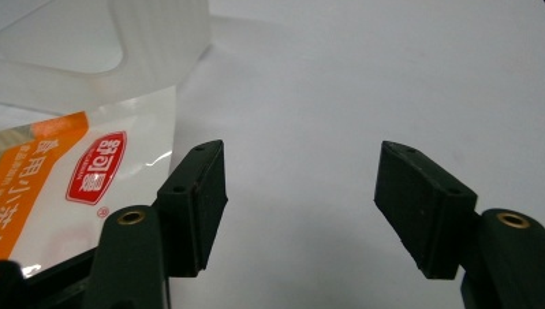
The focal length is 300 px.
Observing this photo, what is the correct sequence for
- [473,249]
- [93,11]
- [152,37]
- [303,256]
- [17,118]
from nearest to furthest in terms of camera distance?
[473,249], [303,256], [152,37], [17,118], [93,11]

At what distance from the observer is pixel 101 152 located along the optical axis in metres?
0.158

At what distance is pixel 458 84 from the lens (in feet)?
0.741

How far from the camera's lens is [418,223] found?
0.080 m

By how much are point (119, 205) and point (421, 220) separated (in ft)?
0.416

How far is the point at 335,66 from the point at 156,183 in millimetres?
173

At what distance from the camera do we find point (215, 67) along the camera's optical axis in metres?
0.255

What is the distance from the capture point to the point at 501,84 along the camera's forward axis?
0.733 feet

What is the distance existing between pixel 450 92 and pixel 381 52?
0.067 metres

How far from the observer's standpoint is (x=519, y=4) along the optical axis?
0.966 ft

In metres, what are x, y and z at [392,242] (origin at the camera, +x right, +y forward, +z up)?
(0.062, 0.152, -0.045)

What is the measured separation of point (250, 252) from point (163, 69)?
14.0cm

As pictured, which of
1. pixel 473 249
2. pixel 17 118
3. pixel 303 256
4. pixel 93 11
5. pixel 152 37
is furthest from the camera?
pixel 93 11

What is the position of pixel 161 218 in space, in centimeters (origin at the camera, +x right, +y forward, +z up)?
(-2.7, 7.2, -1.5)

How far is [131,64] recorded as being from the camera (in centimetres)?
17.5

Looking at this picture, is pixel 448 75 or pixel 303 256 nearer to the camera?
pixel 303 256

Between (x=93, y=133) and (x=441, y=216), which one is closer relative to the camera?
(x=441, y=216)

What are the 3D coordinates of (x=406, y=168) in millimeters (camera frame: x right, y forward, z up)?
(39, 86, -4)

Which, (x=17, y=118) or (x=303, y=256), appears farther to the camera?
(x=17, y=118)

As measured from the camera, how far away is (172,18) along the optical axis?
7.97 inches

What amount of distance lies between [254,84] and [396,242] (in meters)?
0.154

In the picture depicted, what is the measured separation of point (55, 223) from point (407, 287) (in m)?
0.164

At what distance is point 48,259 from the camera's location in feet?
0.411
